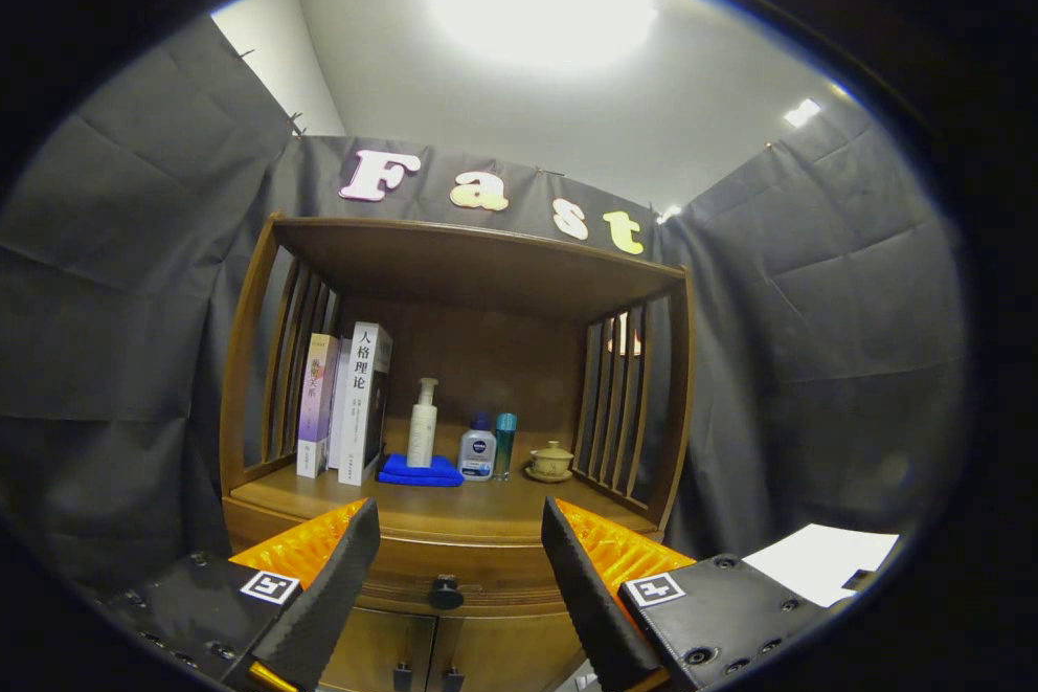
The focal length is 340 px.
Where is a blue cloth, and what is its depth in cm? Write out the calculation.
Location: (436, 475)
Edge pixels: (382, 468), (458, 472)
Span in pixels = sqrt((458 - 382)^2 + (472 - 468)^2) = 76 px
True span ≈ 11.8 cm
Depth = focal length * true span / span in pixels = 340 * 11.8 / 76 = 52.8 cm
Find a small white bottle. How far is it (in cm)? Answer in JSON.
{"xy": [423, 413], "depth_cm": 57.0}
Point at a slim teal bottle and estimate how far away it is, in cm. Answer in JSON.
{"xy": [506, 425], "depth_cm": 59.3}
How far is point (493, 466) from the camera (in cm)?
57.5
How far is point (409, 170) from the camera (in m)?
1.163
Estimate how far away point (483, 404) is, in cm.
70.1
